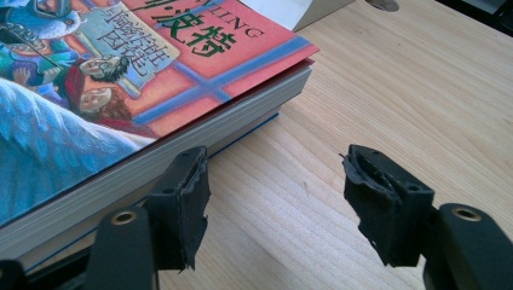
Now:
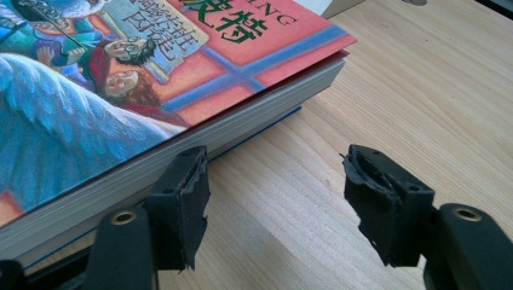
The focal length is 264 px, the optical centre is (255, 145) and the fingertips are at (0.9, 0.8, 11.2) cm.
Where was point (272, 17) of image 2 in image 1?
[241, 31]
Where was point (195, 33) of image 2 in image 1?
[167, 49]
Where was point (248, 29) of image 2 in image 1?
[218, 43]
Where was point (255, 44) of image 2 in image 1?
[224, 56]
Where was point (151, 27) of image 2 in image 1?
[125, 45]
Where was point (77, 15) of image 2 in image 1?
[53, 36]
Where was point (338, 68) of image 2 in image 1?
[304, 76]
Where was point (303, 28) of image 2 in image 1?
[269, 40]
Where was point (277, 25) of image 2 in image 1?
[245, 38]
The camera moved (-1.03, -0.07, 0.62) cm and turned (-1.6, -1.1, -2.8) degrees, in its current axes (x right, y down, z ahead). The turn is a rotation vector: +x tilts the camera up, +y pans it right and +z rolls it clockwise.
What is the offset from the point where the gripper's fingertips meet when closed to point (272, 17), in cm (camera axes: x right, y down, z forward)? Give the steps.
In image 1: (241, 31)
Lens distortion: small
With the camera's turn undone = (241, 31) rotated by (1.6, 1.1, 2.8) degrees = (252, 22)
Parallax in x = 252 − 272 = -20 px
Pixels from centre = 252 − 255 = -3 px
Depth = (focal length × move right − pixels from centre × move ahead) / parallax = (264 × (-1.03) − (-3) × 0.62) / (-20) = (-271.92 − (-1.86)) / (-20) = -270.06 / (-20) = 13.5 cm
Right of the camera = (x − centre x) × depth / focal length = (272 − 255) × 13.5 / 264 = 0.9 cm
Down from the camera = (y − centre y) × depth / focal length = (17 − 145) × 13.5 / 264 = -6.5 cm
From the fingertips = (right, down, depth) − fingertips = (0.9, -6.5, 13.5) − (0.9, 0.8, 11.2) = (0.0, -7.3, 2.3) cm
Between the fingers? no
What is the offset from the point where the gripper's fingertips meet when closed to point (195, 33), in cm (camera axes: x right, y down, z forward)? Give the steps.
In image 1: (167, 49)
Lens distortion: small
With the camera's turn undone = (167, 49) rotated by (1.6, 1.1, 2.8) degrees = (177, 37)
Parallax in x = 177 − 195 = -18 px
Pixels from centre = 177 − 255 = -78 px
Depth = (focal length × move right − pixels from centre × move ahead) / parallax = (264 × (-1.03) − (-78) × 0.62) / (-18) = (-271.92 − (-48.36)) / (-18) = -223.56 / (-18) = 12.4 cm
Right of the camera = (x − centre x) × depth / focal length = (195 − 255) × 12.4 / 264 = -2.8 cm
Down from the camera = (y − centre y) × depth / focal length = (33 − 145) × 12.4 / 264 = -5.3 cm
From the fingertips = (right, down, depth) − fingertips = (-2.8, -5.3, 12.4) − (0.9, 0.8, 11.2) = (-3.7, -6.1, 1.2) cm
Between the fingers? no
